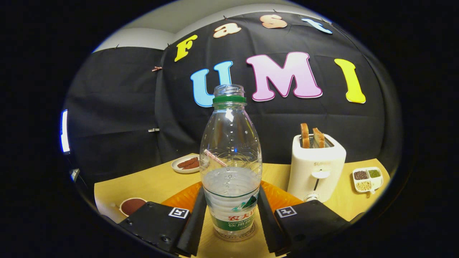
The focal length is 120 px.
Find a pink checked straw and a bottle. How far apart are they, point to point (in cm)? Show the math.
Pink checked straw: pixel (208, 153), depth ≈ 9.7 cm
Bottle: pixel (230, 151), depth ≈ 9.3 cm
Difference in the image plane ≈ 1.9 cm
Depth difference = 9.7 - 9.3 = 0.4 cm
Distance = √(difference in the image plane² + depth difference²) = √(1.9² + 0.4²) = 1.9 cm
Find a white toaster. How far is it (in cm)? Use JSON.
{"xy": [317, 162], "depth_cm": 15.7}
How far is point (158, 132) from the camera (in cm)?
96.4
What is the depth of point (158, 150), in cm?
96.4
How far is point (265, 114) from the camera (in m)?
0.526
